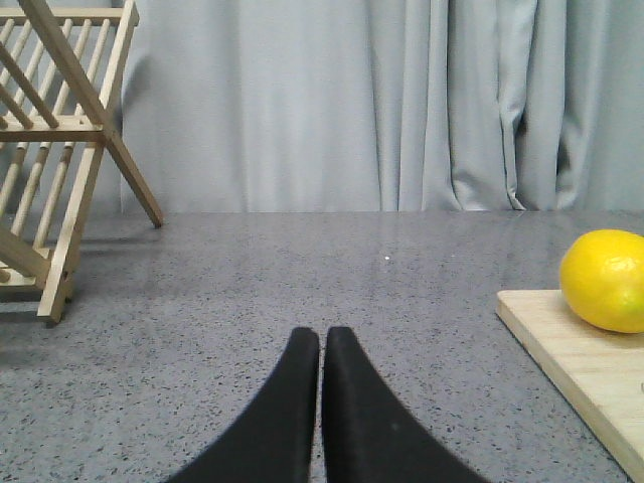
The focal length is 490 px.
nearest to tool tip (the lemon vs the wooden leg at column 58, row 282)	The lemon
